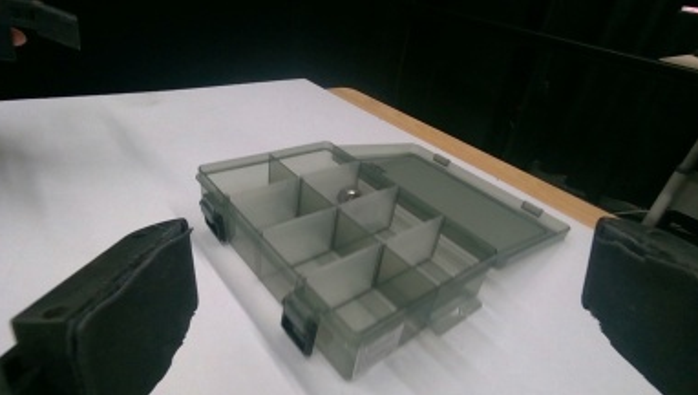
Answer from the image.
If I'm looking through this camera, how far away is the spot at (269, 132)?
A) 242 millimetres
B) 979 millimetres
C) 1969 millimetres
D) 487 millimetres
D
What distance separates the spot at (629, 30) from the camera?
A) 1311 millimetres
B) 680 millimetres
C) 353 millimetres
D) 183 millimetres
A
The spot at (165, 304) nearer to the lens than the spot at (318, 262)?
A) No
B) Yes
B
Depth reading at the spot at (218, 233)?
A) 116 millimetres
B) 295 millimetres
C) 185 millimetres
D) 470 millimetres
B
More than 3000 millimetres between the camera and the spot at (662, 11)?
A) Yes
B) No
B
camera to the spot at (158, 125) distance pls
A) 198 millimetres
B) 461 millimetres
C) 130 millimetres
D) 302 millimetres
B
